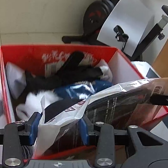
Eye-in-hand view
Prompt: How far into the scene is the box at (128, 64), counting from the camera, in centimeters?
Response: The box at (128, 64) is at a depth of 39.3 cm.

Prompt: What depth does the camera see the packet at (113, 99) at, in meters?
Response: Looking through the camera, the packet at (113, 99) is about 0.195 m away.

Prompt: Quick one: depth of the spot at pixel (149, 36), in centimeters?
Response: From the lens, the spot at pixel (149, 36) is about 106.7 cm away.

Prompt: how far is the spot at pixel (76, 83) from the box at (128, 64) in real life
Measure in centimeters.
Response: The vector from the box at (128, 64) to the spot at pixel (76, 83) has a length of 15.6 cm.

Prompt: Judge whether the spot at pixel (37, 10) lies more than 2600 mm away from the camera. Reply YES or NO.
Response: NO

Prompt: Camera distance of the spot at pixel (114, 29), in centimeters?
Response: Along the camera's viewing axis, the spot at pixel (114, 29) is 108.5 cm out.

